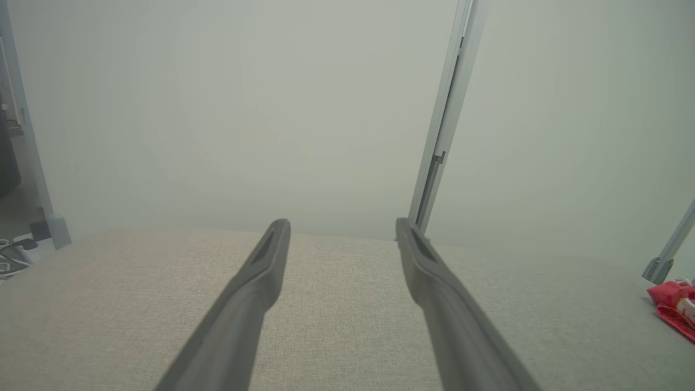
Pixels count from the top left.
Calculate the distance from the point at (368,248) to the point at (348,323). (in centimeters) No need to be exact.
18 cm
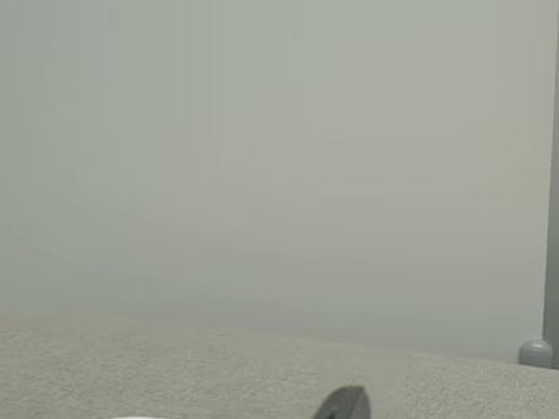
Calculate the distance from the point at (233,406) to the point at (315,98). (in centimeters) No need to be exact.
39 cm
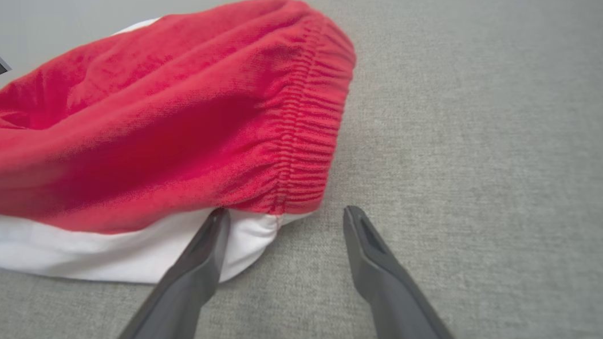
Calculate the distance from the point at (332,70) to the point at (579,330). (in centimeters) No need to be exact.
10 cm
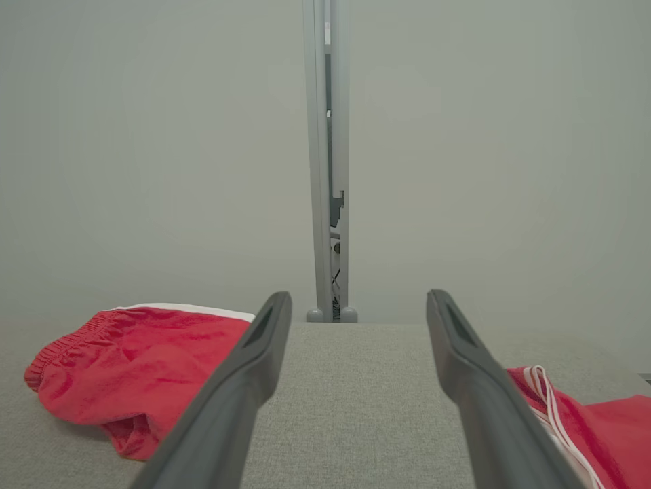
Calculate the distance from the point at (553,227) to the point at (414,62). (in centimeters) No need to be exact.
40 cm
